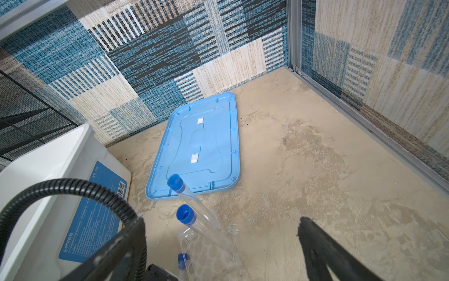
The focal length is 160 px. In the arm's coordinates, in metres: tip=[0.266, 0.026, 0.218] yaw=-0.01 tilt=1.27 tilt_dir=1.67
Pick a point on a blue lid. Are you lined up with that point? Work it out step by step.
Blue lid: at (186, 216)
Spot straight below the gripper: (268, 275)
Error right in the picture ≈ -0.051 m
Error up in the picture ≈ 0.029 m
Picture right, in the arm's axes = (cos(yaw), sin(yaw)) = (cos(-0.01), sin(-0.01)) = (1.000, -0.010)
Picture up, in the arm's axes = (-sin(yaw), cos(yaw)) = (0.010, 1.000)
Move = error right · picture right + error up · picture up = -0.051 · (1.000, -0.010) + 0.029 · (0.010, 1.000) = (-0.051, 0.030) m
New position = tip + move = (0.266, 0.026) + (-0.051, 0.030) = (0.215, 0.056) m
Length of the move = √((-0.051)² + 0.030²) = 0.059 m
Lined up (within 0.02 m)? 0.059 ≥ 0.02, so no
